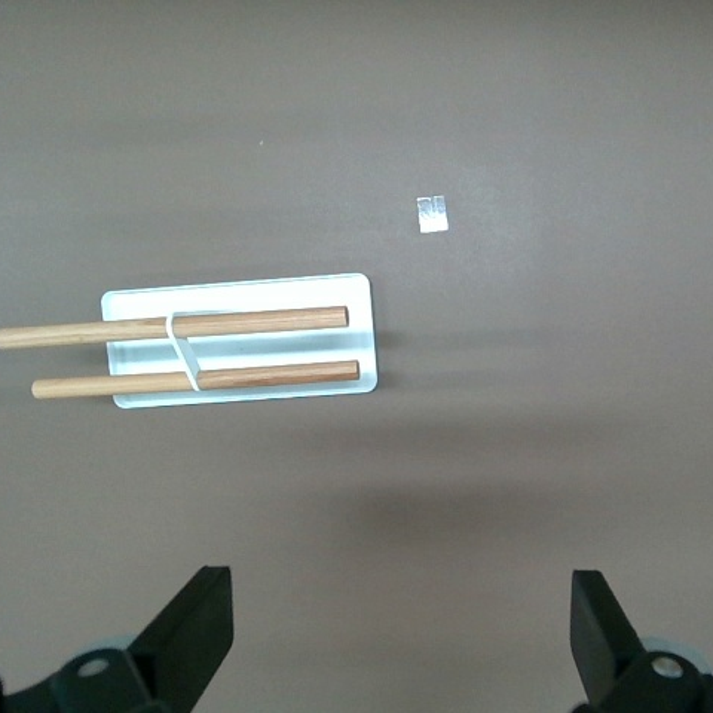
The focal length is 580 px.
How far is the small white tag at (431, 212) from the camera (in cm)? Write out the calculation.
Physical span ≈ 3.2 cm
Edge pixels: (430, 196), (434, 233)
Span in pixels = √((434 - 430)² + (233 - 196)²) = 37 px
Depth = focal length · physical span / span in pixels = 580 · 3.2 / 37 = 50.2 cm
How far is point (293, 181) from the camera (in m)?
0.504
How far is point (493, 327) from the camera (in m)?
0.514
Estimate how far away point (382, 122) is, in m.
0.499
